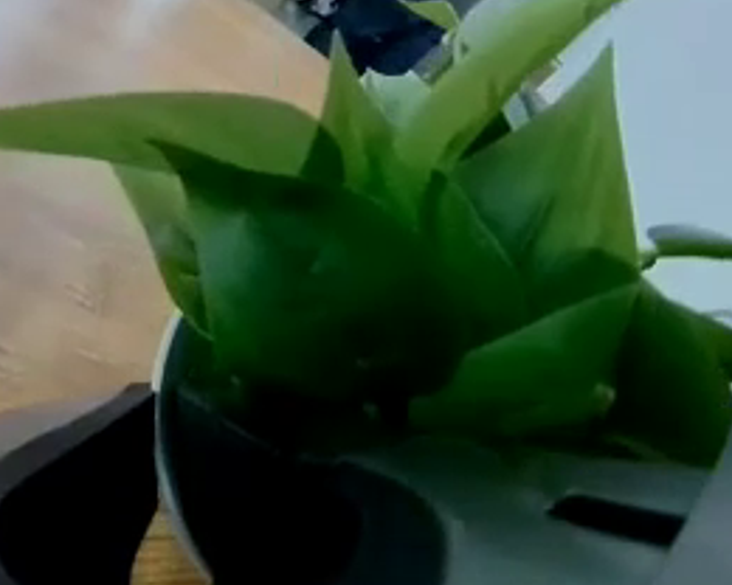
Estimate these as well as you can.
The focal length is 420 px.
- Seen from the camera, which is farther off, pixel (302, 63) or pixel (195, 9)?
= pixel (302, 63)
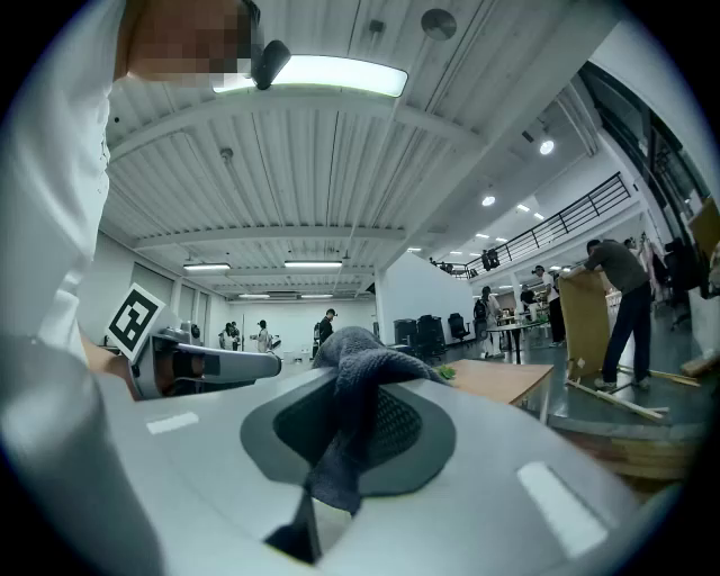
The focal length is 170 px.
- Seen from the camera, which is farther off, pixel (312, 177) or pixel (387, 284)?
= pixel (387, 284)
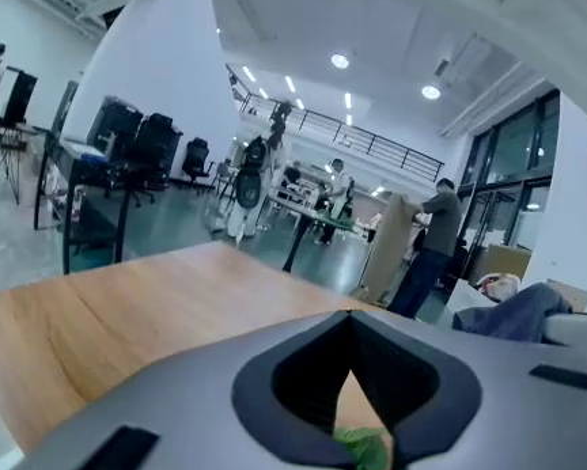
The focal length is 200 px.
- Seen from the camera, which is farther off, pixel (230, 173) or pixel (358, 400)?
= pixel (230, 173)
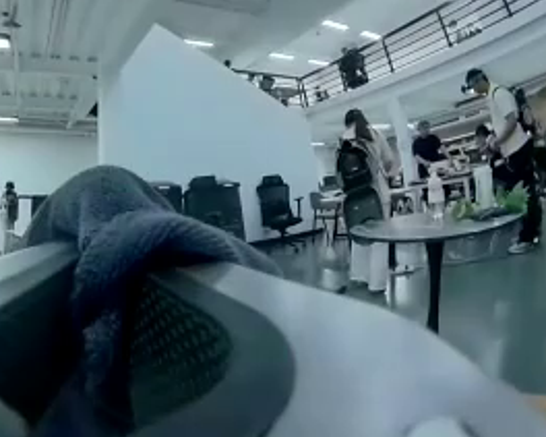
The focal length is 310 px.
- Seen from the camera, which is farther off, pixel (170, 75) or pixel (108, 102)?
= pixel (170, 75)
